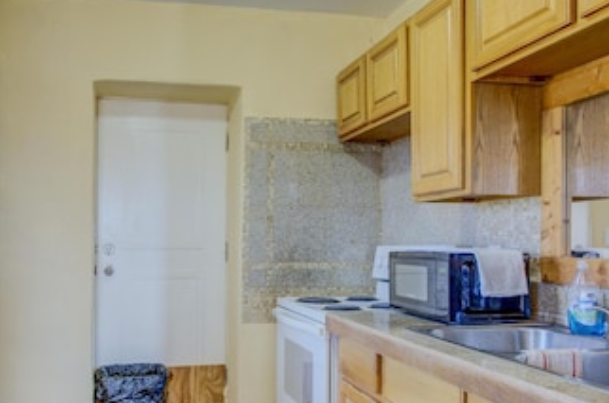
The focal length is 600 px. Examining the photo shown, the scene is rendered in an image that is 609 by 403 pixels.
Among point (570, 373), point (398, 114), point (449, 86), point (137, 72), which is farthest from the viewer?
point (137, 72)

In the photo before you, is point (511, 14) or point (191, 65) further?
point (191, 65)

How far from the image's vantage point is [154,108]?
3504 mm

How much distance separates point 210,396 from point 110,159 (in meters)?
1.51

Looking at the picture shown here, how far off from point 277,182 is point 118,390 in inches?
54.7

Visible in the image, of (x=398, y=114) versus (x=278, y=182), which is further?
(x=278, y=182)

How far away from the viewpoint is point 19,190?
294 centimetres

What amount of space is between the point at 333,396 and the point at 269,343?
0.91 meters

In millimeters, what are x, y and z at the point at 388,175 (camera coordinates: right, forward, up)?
(448, 3319, 135)

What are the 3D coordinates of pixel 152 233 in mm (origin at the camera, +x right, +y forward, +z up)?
(-895, 3456, -192)

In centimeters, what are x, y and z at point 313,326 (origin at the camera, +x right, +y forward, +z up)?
(3, 250, -53)

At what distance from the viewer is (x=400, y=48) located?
102 inches

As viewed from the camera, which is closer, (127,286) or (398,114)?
(398,114)

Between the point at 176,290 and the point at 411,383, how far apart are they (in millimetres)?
2035

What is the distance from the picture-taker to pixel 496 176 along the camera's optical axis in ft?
7.06

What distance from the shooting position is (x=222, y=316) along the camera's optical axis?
11.7ft

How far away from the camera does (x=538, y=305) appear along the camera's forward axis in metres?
2.18

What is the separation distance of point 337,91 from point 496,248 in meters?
1.49

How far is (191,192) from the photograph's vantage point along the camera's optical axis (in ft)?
11.6

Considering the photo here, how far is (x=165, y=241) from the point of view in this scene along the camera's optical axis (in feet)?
11.4

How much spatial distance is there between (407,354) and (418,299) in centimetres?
61

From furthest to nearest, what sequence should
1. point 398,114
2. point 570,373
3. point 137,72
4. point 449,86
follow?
point 137,72
point 398,114
point 449,86
point 570,373

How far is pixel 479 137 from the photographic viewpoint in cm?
213
